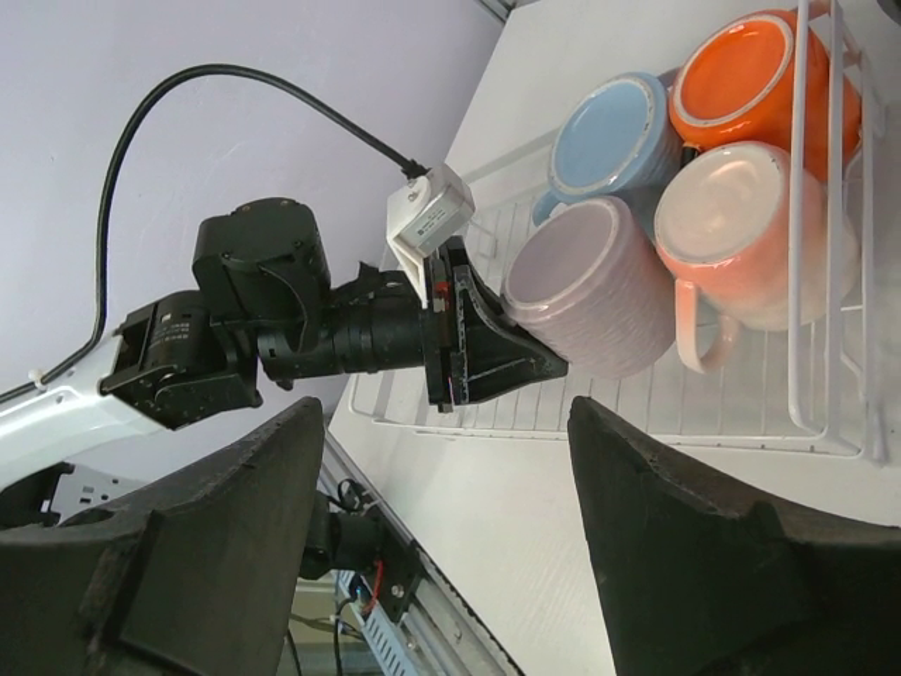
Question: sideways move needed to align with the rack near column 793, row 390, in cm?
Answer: 14.9 cm right.

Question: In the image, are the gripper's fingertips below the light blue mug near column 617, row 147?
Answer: Yes.

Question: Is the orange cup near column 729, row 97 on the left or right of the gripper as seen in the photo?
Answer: Right for the orange cup near column 729, row 97.

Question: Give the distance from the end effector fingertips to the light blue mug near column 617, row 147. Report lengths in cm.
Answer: 29.0 cm.

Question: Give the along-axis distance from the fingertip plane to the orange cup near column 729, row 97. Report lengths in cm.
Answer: 22.6 cm or so.

